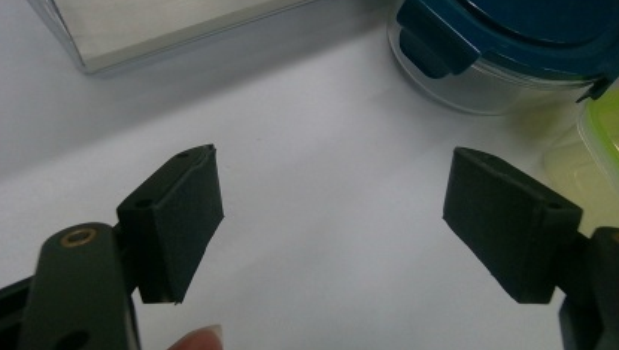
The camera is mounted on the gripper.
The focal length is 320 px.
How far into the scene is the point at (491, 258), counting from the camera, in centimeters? It's 9 centimeters away.
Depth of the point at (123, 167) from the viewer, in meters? About 0.18 meters.
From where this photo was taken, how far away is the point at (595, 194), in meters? It's about 0.19 meters away.
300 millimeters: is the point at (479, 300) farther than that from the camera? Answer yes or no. no
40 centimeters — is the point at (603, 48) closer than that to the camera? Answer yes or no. yes
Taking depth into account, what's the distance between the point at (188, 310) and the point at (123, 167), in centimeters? Just about 9 centimeters.
